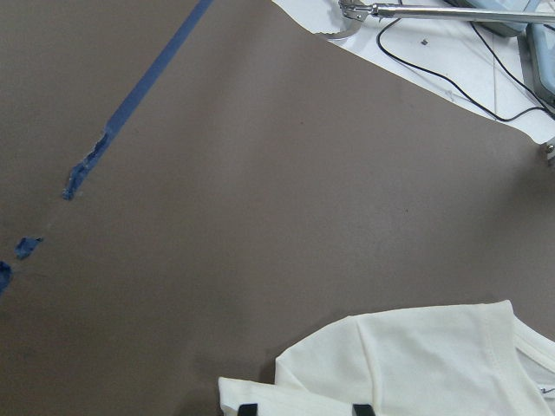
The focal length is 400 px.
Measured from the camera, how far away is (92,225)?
9.38 inches

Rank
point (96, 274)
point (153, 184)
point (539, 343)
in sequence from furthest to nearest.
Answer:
point (539, 343) > point (153, 184) > point (96, 274)

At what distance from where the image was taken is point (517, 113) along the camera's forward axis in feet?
2.116

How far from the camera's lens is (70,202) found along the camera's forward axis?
24.1 cm

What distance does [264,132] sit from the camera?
314 mm

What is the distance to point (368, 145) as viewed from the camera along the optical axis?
0.342m

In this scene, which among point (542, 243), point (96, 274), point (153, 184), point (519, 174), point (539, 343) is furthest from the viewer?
point (519, 174)

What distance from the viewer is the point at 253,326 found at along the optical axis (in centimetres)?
24.0

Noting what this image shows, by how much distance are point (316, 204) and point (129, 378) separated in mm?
165

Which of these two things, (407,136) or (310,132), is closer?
(310,132)

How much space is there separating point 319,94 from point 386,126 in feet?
0.218

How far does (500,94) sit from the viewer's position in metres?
0.659

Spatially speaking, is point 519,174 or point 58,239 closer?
point 58,239

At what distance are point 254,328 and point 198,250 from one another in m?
0.059

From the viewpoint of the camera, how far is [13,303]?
8.14 inches

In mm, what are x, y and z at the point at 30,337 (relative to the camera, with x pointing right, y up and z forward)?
(-124, -64, 202)

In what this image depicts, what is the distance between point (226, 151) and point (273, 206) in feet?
0.177

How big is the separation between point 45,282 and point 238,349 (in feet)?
0.364

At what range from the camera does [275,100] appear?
1.094 feet

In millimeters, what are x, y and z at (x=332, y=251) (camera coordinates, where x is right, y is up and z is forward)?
(38, -29, 281)

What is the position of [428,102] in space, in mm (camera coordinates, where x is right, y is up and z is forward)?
(149, 106, 398)

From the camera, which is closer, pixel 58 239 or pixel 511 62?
pixel 58 239

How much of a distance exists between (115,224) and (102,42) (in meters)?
0.154
